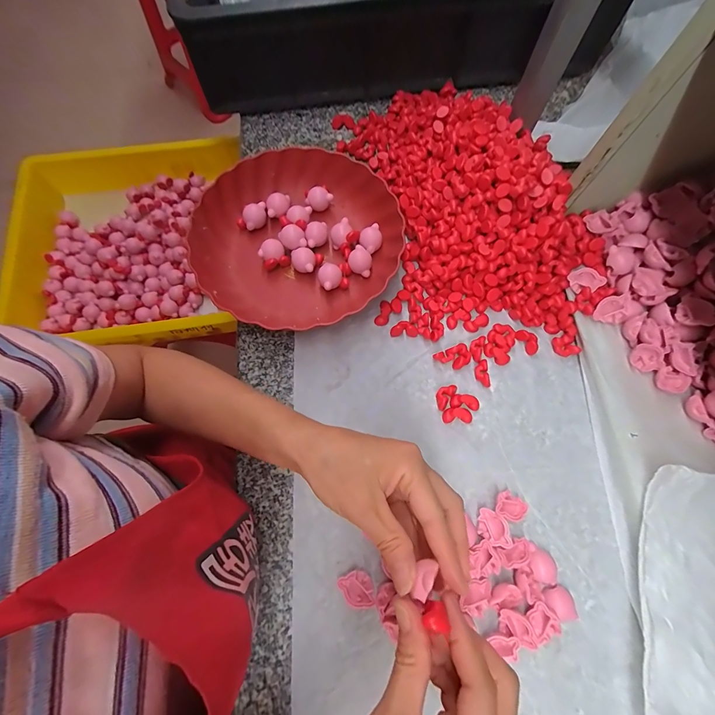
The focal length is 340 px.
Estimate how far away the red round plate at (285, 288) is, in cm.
42.4
